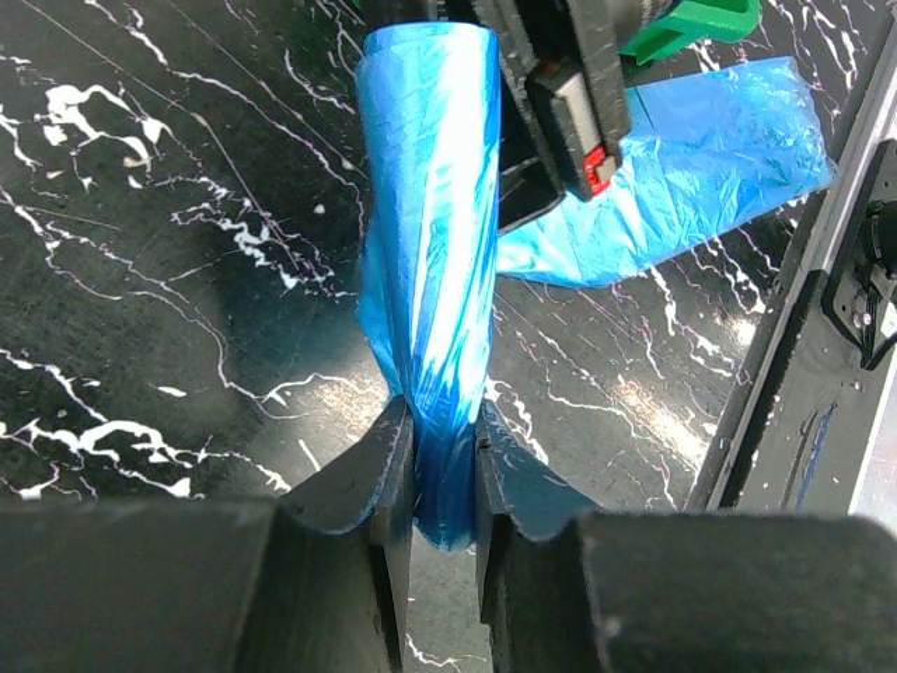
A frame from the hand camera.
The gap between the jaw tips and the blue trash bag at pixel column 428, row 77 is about 83 mm.
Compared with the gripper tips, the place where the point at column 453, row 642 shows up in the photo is lower.
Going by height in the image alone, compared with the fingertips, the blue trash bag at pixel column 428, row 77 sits higher.
